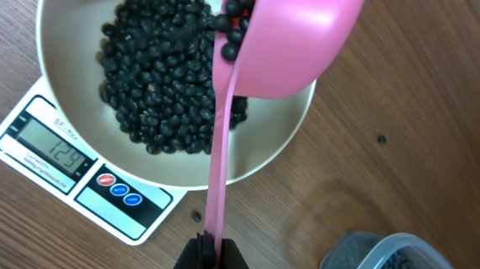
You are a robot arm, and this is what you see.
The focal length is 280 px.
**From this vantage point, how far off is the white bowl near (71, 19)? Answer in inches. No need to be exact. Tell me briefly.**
The white bowl near (71, 19) appears at a camera distance of 7 inches.

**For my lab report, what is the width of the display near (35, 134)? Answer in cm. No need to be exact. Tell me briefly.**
From the image, the width of the display near (35, 134) is estimated at 2 centimetres.

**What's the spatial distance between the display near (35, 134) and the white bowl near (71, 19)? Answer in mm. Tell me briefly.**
The straight-line distance between the display near (35, 134) and the white bowl near (71, 19) is 102 millimetres.

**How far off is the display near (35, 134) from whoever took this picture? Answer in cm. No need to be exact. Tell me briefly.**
Relative to the camera, the display near (35, 134) sits at a depth of 22 centimetres.

